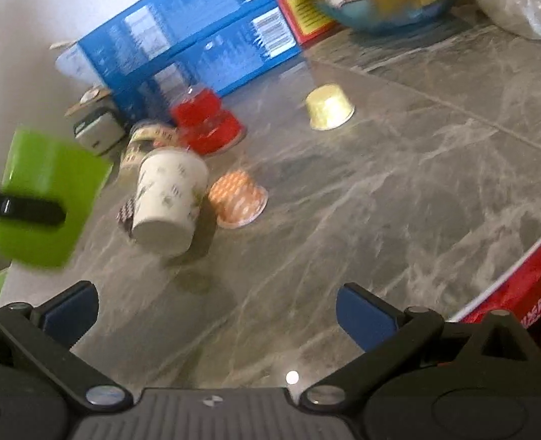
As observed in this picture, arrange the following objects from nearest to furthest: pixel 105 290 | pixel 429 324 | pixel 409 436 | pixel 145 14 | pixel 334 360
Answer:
1. pixel 409 436
2. pixel 429 324
3. pixel 334 360
4. pixel 105 290
5. pixel 145 14

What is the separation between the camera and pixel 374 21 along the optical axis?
43.6 centimetres

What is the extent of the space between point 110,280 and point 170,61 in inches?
14.18

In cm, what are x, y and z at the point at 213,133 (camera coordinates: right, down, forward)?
(-6.7, -10.2, 43.1)

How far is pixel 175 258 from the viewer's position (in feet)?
1.08

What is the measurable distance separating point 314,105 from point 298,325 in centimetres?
23.0

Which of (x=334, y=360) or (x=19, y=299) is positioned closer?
(x=334, y=360)

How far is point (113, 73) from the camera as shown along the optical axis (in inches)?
20.12

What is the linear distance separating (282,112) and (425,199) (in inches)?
9.85

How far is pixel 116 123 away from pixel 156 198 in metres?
0.45

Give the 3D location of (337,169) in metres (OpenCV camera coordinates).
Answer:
(0.058, -0.043, 0.320)

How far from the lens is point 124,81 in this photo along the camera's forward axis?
1.721 ft

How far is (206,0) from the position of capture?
1.637 feet

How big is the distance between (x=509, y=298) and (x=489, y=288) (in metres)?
0.01

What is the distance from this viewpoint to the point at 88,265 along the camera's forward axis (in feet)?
1.28

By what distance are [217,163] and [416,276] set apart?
27.7 cm

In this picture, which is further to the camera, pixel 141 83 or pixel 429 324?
pixel 141 83

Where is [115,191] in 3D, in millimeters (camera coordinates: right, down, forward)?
(-222, -39, 508)

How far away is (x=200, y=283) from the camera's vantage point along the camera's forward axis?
0.29 metres

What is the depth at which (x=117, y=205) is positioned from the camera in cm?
46.9

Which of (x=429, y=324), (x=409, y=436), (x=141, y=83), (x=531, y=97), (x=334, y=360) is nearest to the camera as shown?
(x=409, y=436)

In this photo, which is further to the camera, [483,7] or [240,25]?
[240,25]

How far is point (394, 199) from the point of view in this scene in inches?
10.37
